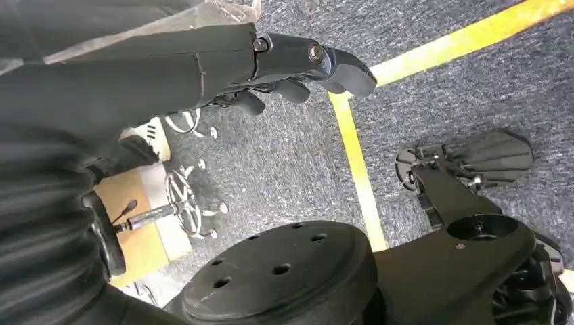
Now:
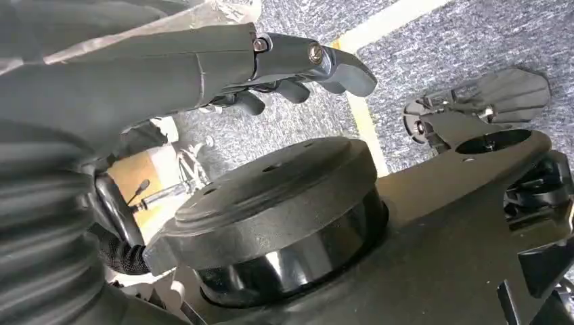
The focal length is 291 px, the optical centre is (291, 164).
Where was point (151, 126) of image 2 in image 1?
[144, 143]
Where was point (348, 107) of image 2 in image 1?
[342, 148]
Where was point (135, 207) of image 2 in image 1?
[120, 227]
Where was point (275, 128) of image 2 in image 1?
[269, 159]
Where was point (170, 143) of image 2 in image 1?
[161, 163]
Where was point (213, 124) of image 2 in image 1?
[207, 148]
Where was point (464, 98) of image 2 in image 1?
[453, 153]
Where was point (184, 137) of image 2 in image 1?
[176, 156]
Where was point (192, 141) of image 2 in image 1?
[184, 163]
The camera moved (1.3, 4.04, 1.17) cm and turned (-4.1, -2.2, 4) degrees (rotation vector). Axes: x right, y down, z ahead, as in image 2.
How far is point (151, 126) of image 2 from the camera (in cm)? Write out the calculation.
Match in image 1: (144, 143)
Lens distortion: small
Corrected for the turn = (144, 143) rotated by (4.1, 2.2, -4) degrees = (155, 132)
Shift in y = 132 − 126 = 6 px, too small to triangulate
Depth by eye ≈ 153.8 cm
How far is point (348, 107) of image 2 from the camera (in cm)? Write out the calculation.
Match in image 1: (342, 148)
Lens distortion: small
Corrected for the turn = (342, 148) rotated by (4.1, 2.2, -4) degrees = (352, 123)
Shift in y = 123 − 107 = 16 px
Pixels from centre = 123 − 164 = -41 px
Depth = (focal length × move down − pixels from centre × move ahead) / shift = (291 × 4.04 − (-41) × 1.17) / 16 = (1175.64 − (-47.97)) / 16 = 1223.61 / 16 = 76.5 cm
